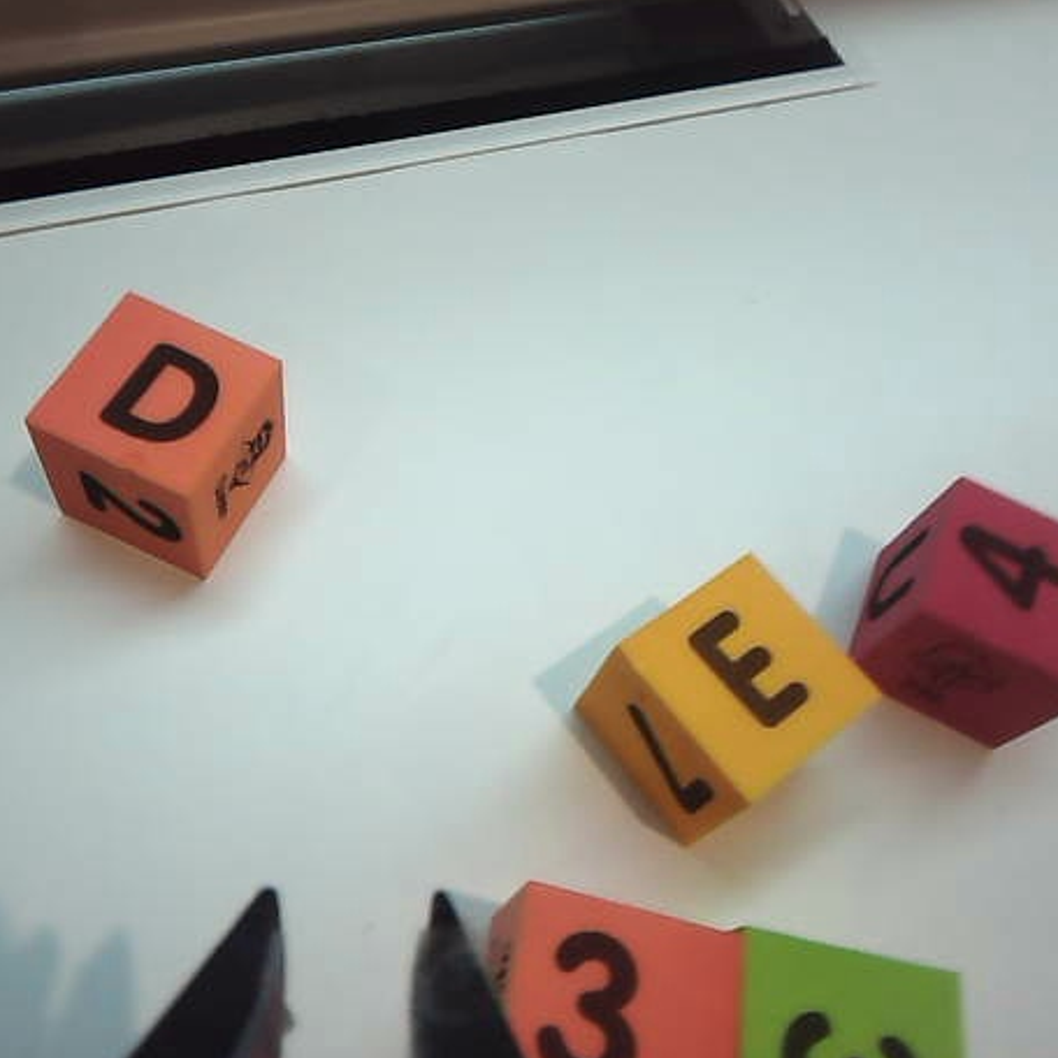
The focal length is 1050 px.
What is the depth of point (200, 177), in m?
0.40
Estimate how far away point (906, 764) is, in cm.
31.8
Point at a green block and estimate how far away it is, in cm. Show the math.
Position in the image: (824, 1005)
Edge pixels: (745, 996), (959, 996)
Size in the image = 959 - 745 = 214 px
True size ~ 5.0 cm
Distance from the camera = focal length * true size / size in the image = 1050 * 5.0 / 214 = 24.5 cm
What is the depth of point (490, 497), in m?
0.35
